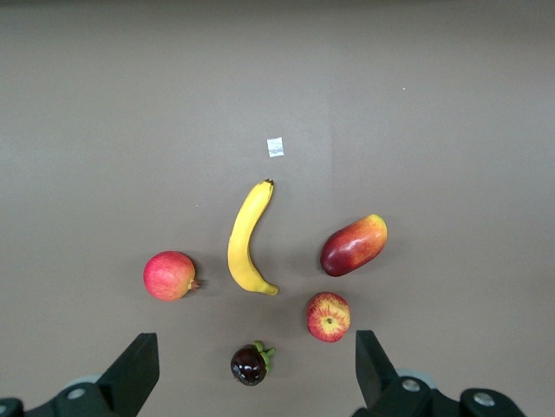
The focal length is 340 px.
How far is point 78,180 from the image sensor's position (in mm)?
563

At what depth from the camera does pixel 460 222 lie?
1.827 feet

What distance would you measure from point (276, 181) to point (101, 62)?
342mm

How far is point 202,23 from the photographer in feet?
1.741

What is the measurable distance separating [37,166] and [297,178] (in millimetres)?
439

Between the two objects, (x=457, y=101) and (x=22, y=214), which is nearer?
(x=457, y=101)

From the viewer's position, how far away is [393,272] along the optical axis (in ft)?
1.864

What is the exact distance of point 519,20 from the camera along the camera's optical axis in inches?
20.49

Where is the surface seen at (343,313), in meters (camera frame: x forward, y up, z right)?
(0.523, -0.157, 0.099)

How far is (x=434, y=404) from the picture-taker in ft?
0.323

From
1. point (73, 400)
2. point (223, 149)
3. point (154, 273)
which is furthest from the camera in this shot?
point (223, 149)

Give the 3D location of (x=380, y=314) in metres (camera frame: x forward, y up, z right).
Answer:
(0.577, -0.175, 0.172)

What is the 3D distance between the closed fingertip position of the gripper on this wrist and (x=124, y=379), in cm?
6.5

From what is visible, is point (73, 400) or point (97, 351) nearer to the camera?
point (73, 400)

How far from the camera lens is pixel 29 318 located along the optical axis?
1.936 ft

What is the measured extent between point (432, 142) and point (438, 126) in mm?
28

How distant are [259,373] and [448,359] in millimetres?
333

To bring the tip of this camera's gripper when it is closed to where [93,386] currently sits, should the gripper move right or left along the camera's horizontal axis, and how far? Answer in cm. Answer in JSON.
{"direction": "left", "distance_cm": 5.0}

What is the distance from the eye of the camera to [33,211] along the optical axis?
0.570 m

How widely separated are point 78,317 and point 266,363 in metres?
0.344

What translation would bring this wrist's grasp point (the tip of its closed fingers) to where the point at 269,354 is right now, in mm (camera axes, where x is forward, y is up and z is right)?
(406, -178, -8)

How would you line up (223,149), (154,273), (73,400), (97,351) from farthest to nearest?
(97,351) > (223,149) > (154,273) > (73,400)

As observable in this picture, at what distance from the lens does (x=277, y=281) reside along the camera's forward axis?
575 mm

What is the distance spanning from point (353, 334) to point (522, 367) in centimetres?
30.0

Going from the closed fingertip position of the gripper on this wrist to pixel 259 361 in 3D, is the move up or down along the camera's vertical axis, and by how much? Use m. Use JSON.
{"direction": "down", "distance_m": 0.169}

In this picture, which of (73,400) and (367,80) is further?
(367,80)

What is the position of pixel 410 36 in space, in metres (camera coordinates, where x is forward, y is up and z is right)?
(0.526, 0.276, 0.206)
